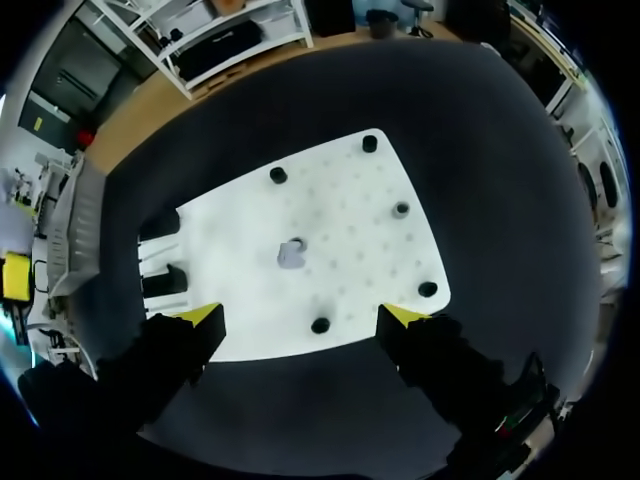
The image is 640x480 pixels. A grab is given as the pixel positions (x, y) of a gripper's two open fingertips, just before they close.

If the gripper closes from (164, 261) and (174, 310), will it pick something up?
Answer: Yes

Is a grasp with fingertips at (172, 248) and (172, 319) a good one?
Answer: Yes

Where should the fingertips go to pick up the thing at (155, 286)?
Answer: [[165, 264], [173, 307]]

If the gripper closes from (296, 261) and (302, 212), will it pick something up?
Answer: No

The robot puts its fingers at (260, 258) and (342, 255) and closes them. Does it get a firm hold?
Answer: Yes

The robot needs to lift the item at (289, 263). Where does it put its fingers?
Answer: [[275, 253], [326, 253]]

